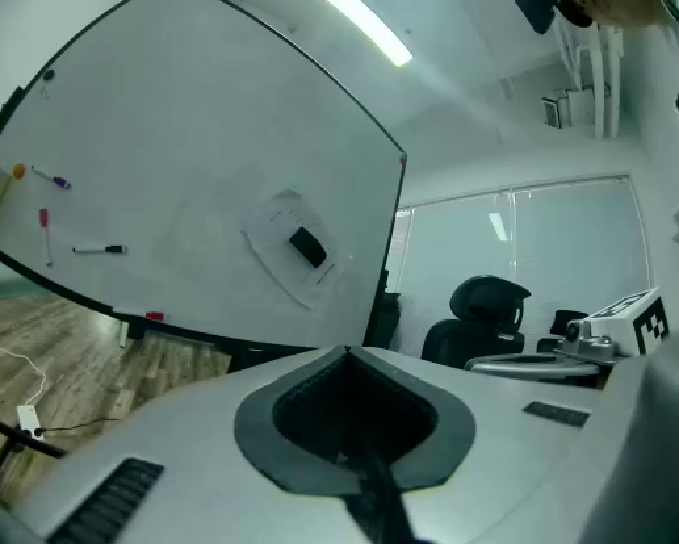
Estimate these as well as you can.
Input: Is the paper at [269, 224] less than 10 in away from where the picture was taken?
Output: no
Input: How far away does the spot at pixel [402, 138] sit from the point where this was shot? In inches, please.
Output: 88.1
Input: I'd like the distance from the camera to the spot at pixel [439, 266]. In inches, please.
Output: 81.1
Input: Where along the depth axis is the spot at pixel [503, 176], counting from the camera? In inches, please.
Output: 62.9
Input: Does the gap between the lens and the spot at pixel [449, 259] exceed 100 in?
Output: no
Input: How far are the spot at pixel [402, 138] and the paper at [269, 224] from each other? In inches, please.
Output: 103.7
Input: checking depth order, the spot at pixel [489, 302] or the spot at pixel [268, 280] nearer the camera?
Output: spot at pixel [268, 280]
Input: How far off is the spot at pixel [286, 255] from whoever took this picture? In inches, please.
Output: 20.0
